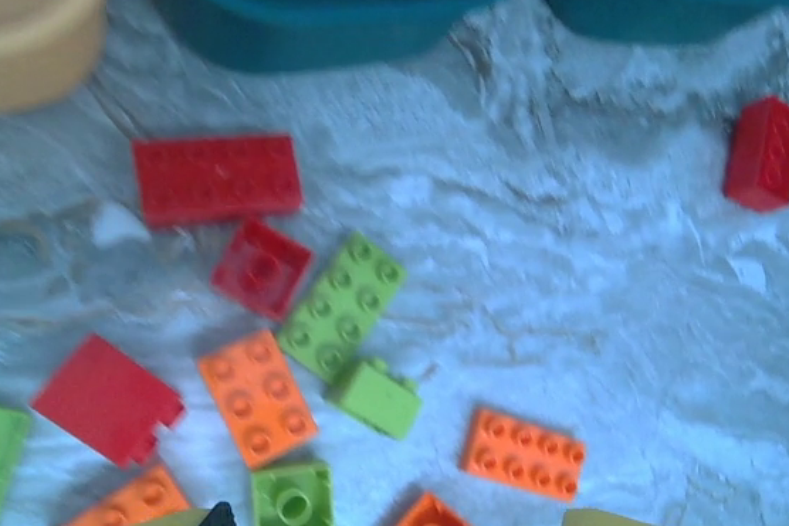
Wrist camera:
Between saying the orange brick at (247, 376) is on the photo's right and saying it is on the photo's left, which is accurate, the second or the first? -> the second
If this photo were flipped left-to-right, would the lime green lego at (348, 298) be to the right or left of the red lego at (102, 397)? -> left
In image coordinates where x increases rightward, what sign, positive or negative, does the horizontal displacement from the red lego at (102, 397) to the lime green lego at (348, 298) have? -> positive
